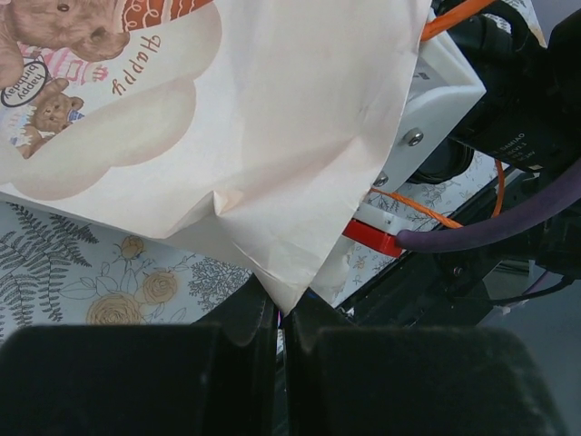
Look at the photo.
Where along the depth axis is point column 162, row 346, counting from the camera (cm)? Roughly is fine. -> It's roughly 3 cm from the lens.
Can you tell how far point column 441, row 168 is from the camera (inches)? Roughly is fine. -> About 14 in from the camera.
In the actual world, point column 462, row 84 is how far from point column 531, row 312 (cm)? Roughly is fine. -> Roughly 47 cm in a straight line.
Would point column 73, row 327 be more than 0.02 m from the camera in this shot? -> Yes
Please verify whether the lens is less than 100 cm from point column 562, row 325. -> Yes
